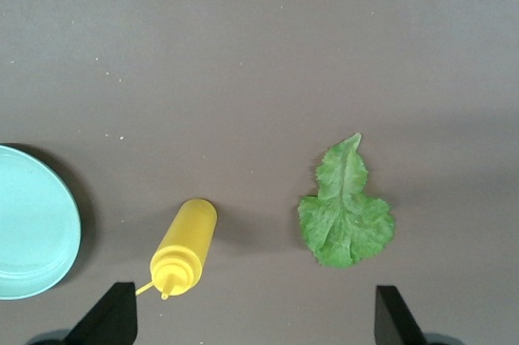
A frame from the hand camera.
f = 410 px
### If I drag the yellow squeeze bottle at (x=180, y=257) straight away from the leaf, which way does it move in the image, right or left?
left

### Splitting the photo down the middle, which half would be wrong to throw away if the yellow squeeze bottle at (x=180, y=257) is needed, left or right?
left

### Would the leaf survive a crop that discards everything to the right of the gripper?
no

